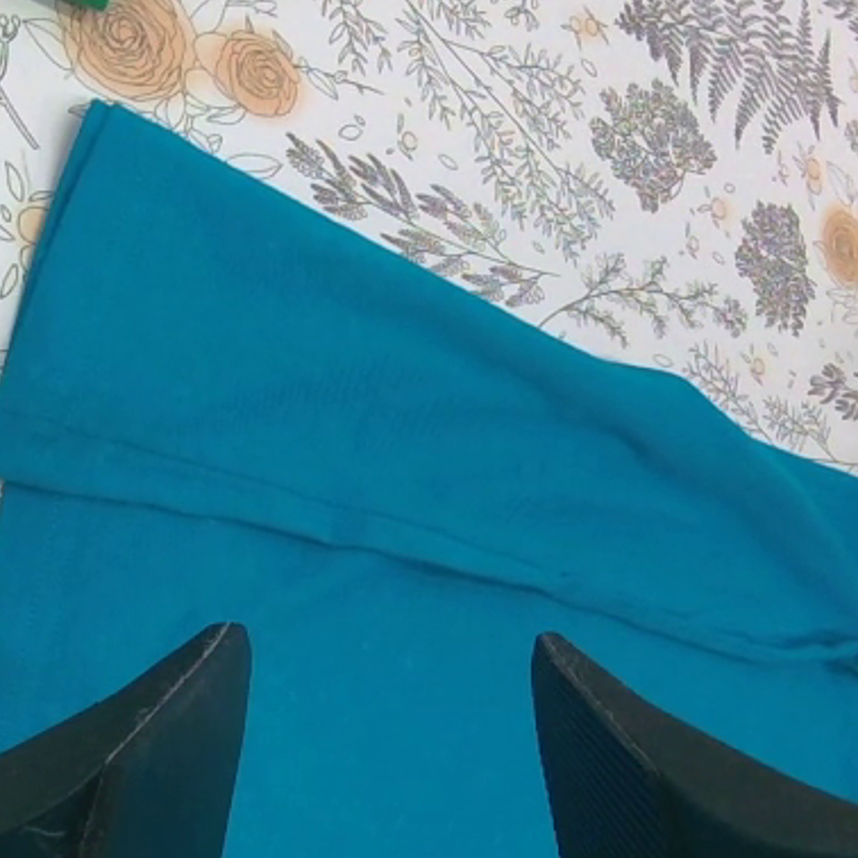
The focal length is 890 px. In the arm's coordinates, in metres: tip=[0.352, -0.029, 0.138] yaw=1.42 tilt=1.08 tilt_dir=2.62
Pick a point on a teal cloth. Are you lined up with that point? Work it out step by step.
Teal cloth: pixel (264, 427)
Where the gripper would land if lowered straight down: (151, 634)
Offset right in the image ≈ 0.031 m
Offset up in the image ≈ 0.061 m
Image right, in the arm's axes = (cos(yaw), sin(yaw)) = (cos(1.42), sin(1.42)) = (0.150, 0.989)
Image up, in the arm's axes = (-sin(yaw), cos(yaw)) = (-0.989, 0.150)
Move = offset right · image right + offset up · image up = 0.031 · (0.150, 0.989) + 0.061 · (-0.989, 0.150) = (-0.056, 0.040) m
Goal = tip + move = (0.352, -0.029) + (-0.056, 0.040) = (0.296, 0.011) m
Distance to move = √((-0.056)² + 0.040²) = 0.069 m
Lined up (within 0.02 m)? 0.069 ≥ 0.02, so no
